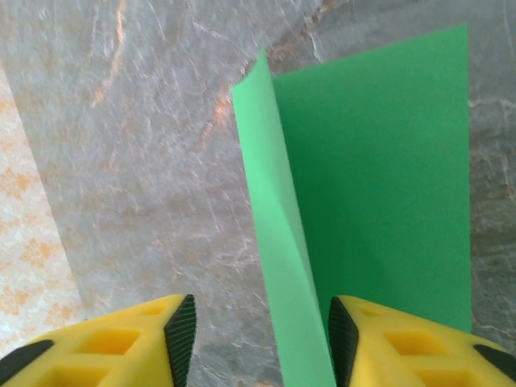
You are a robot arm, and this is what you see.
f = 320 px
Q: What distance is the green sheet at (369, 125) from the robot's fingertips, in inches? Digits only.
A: 2.8
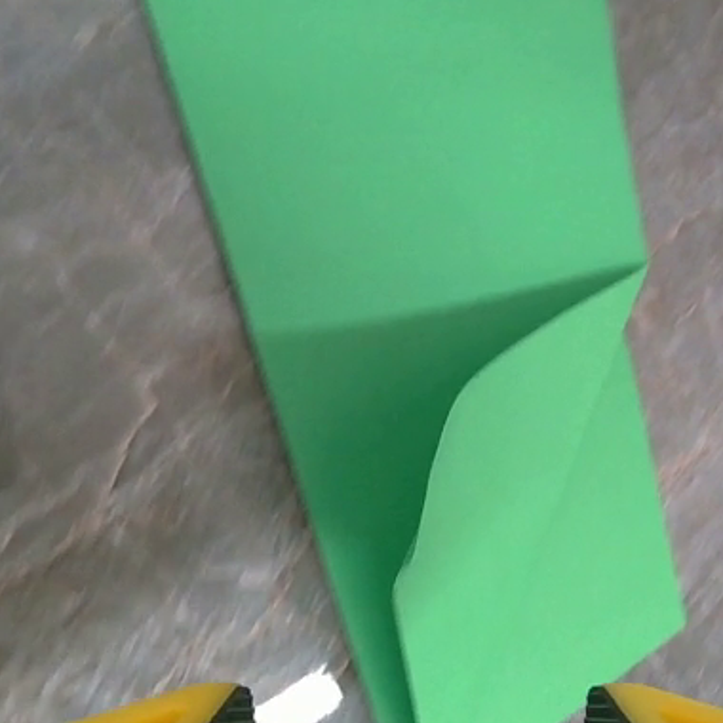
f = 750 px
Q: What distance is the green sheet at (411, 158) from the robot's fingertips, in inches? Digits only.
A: 4.2
